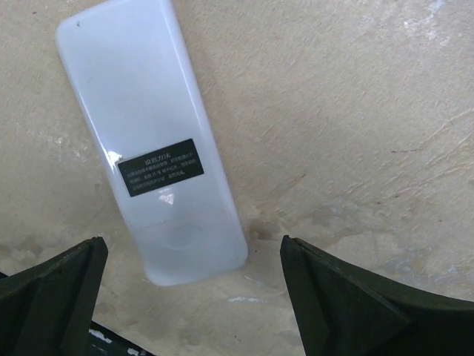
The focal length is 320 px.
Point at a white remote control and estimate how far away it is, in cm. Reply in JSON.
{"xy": [120, 42], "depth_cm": 13.4}
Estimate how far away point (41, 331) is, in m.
0.09
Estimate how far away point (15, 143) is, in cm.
16.9
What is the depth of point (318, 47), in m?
0.14
